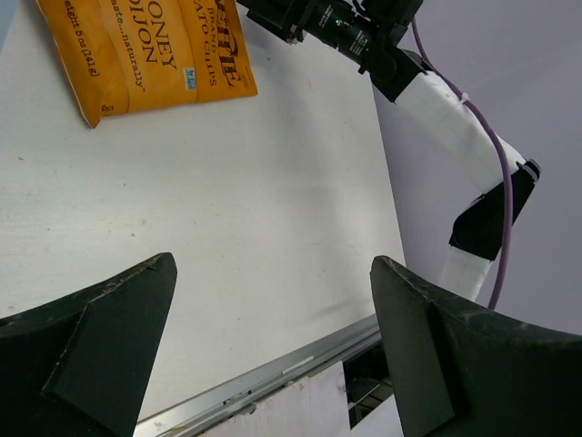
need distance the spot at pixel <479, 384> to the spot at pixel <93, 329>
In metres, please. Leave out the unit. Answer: 0.087
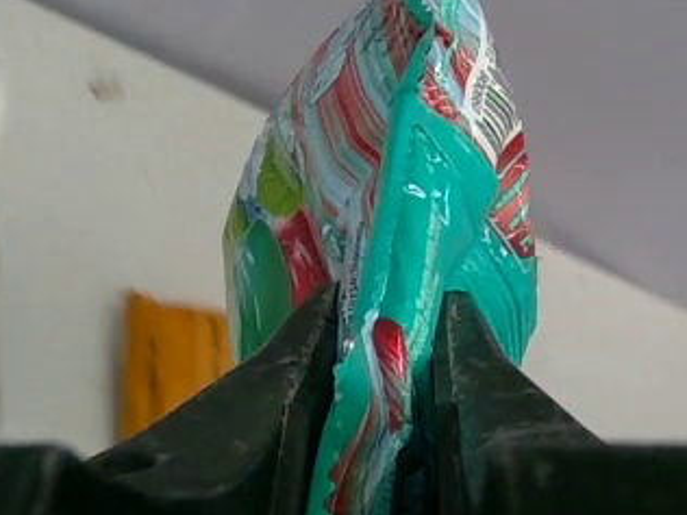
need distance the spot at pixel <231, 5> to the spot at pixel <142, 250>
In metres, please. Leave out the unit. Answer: 0.219
